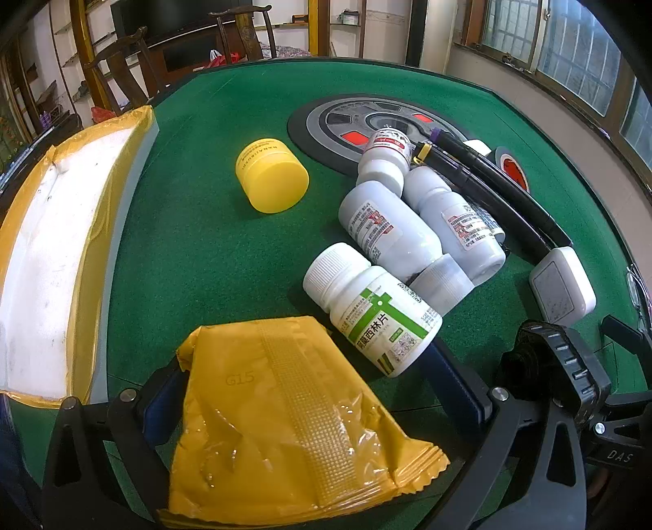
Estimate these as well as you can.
Of the round black panel located at <326, 122> and the green label located at <377, 316>, the shallower in depth is the green label.
Depth comparison of the yellow packet located at <285, 432> and the green desk located at <196, 253>: the farther is the green desk.
The depth of the surface at <464, 259> is eleven centimetres.
Measured from the camera, the closer of the surface at <360, 388> and the yellow jar located at <272, 175> is the surface at <360, 388>.
In camera coordinates, the surface at <293, 310> has a depth of thirteen centimetres.
The distance from the camera to the surface at <369, 272> is eleven centimetres.
